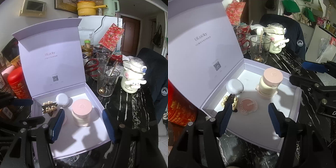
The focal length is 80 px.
Question: How much distance lies between point (200, 125) and the pink-lidded cream jar seen at (270, 82), point to point? Answer in centimeters. Format: JSON
Answer: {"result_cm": 16.0}

Question: Distance from the open white box seen at (294, 107) to the white character bottle seen at (275, 40)? Answer in centimeters. Format: JSON
Answer: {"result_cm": 30.3}

Question: which is nearer, the spoon seen at (258, 59) or the white egg-shaped case seen at (234, 87)
Format: JSON
Answer: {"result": "white egg-shaped case"}

Question: Would you say the round pink blush compact seen at (248, 105) or the pink-lidded cream jar seen at (270, 82) is farther from the camera? Format: JSON
Answer: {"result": "round pink blush compact"}

Question: For this image, is the white character bottle seen at (275, 40) less than 15 cm away from the camera? Format: JSON
Answer: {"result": false}

Question: Compute the depth of the open white box seen at (294, 107) in camera coordinates. Answer in centimeters. Format: JSON
Answer: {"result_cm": 20.5}

